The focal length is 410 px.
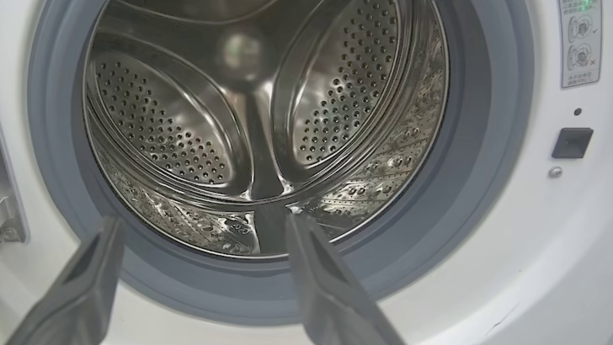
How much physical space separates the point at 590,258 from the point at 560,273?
0.076 feet

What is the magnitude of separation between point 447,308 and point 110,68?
0.55 metres

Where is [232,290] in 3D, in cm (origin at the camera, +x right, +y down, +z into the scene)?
(-6.6, 10.7, 36.8)

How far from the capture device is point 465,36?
0.33m

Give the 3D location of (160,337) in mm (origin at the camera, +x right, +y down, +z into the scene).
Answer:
(-133, 153, 358)

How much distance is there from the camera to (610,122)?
0.34 metres

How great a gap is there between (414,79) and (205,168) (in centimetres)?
36.0

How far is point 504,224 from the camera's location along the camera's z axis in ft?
1.19

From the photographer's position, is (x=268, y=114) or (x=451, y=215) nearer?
(x=451, y=215)

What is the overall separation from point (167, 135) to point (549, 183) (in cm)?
52.5

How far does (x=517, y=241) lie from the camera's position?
373 mm

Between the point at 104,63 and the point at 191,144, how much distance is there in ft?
0.61

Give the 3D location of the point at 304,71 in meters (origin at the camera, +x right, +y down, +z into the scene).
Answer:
(-0.007, -0.157, 0.679)

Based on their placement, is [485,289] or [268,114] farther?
[268,114]

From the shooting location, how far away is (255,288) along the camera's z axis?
38.0 cm

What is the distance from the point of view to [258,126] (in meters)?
0.70

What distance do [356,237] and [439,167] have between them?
0.10m

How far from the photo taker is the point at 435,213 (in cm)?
36.3

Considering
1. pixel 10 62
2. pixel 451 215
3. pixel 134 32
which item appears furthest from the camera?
pixel 134 32

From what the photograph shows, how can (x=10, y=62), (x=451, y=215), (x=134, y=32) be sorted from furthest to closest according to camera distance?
(x=134, y=32) > (x=451, y=215) > (x=10, y=62)

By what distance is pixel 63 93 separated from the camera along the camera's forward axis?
0.25 meters

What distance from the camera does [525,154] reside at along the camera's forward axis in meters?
0.34

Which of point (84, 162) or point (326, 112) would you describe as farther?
point (326, 112)
